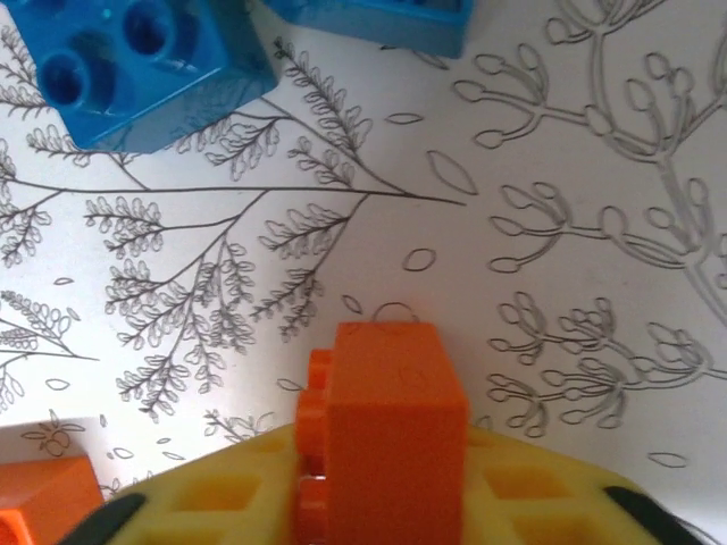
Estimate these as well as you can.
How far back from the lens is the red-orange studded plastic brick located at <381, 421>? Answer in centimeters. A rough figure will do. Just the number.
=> 6
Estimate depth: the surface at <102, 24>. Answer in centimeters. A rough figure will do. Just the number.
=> 7
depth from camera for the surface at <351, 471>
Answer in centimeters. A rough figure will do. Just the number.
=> 6
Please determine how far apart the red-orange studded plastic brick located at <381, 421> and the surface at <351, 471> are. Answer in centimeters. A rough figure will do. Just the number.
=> 1
